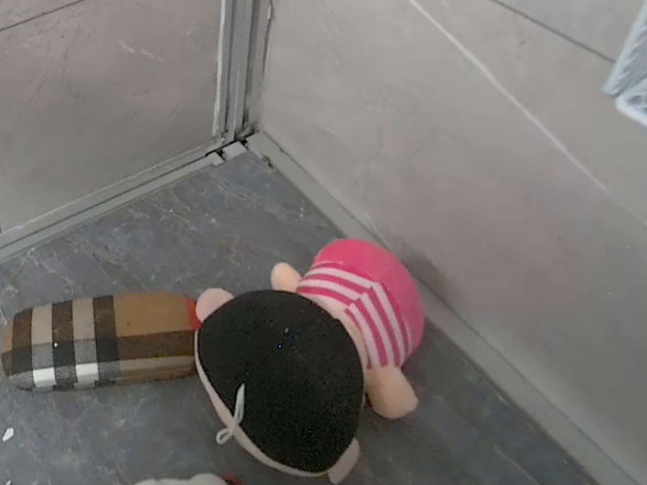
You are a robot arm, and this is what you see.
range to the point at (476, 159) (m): 0.521
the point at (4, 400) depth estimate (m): 0.460
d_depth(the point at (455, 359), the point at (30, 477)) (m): 0.128
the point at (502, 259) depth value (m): 0.543
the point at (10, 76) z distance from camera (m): 0.507
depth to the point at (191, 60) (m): 0.641
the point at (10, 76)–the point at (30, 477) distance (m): 0.305
